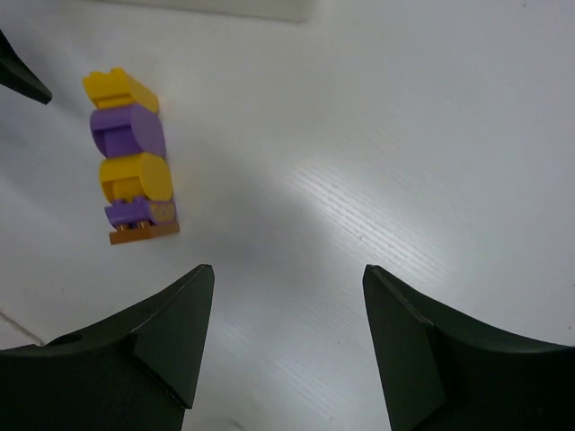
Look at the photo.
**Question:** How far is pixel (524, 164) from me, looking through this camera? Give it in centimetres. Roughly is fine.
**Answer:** 31 cm or so.

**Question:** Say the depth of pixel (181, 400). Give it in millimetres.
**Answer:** 103 mm or so.

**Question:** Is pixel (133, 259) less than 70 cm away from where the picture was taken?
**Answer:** Yes

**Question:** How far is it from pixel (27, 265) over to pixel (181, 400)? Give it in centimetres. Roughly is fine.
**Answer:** 30 cm or so.

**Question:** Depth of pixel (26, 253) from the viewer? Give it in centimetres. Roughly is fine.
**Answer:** 32 cm or so.

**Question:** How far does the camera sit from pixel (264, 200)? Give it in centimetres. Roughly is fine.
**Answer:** It's 32 cm away.

